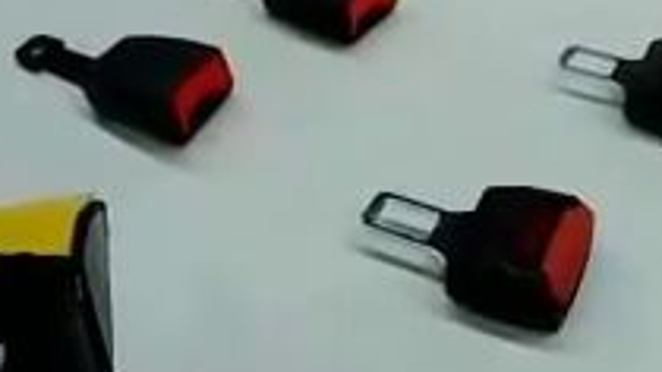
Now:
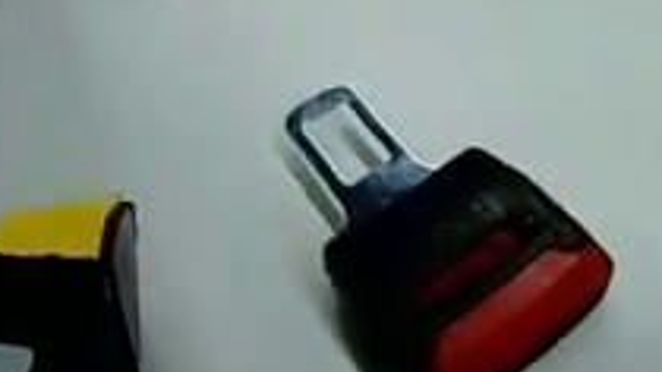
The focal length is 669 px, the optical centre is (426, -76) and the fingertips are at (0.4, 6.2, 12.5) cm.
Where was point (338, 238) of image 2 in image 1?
[445, 266]
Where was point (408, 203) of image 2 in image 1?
[479, 215]
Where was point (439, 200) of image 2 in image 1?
[499, 210]
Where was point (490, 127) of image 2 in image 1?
[477, 185]
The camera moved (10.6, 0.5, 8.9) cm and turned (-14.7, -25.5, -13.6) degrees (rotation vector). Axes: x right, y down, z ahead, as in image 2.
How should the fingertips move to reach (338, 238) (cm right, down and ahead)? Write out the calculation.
Match in image 1: (445, 266)
Lens distortion: noticeable, but triangulation still works here
Without the rotation = (445, 266) rotated by (14.7, 25.5, 13.6) degrees = (684, 121)
Parallax in x = 684 − 338 = 346 px
Pixels from centre = 684 − 426 = 258 px
Depth = (focal length × move right − pixels from centre × move ahead) ÷ parallax = (669 × 10.6 − 258 × 8.9) ÷ 346 = (7091.4 − 2296.2) ÷ 346 = 4795.2 ÷ 346 = 13.9 cm
Right of the camera ≈ -2.0 cm
Down from the camera ≈ 7.2 cm
Offset = (right, down, depth) − fingertips = (-2.0, 7.2, 13.9) − (0.4, 6.2, 12.5) = (-2.4, 1.0, 1.4) cm
Between the fingers? maybe
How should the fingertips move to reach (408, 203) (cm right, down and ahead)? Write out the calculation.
Match in image 1: (479, 215)
Lens distortion: noticeable, but triangulation still works here
Without the rotation = (479, 215) rotated by (14.7, 25.5, 13.6) degrees = (735, 90)
Parallax in x = 735 − 408 = 327 px
Pixels from centre = 735 − 426 = 309 px
Depth = (focal length × move right − pixels from centre × move ahead) ÷ parallax = (669 × 10.6 − 309 × 8.9) ÷ 327 = (7091.4 − 2750.1) ÷ 327 = 4341.3 ÷ 327 = 13.3 cm
Right of the camera ≈ -0.4 cm
Down from the camera ≈ 5.9 cm
Offset = (right, down, depth) − fingertips = (-0.4, 5.9, 13.3) − (0.4, 6.2, 12.5) = (-0.8, -0.3, 0.8) cm
Between the fingers? maybe
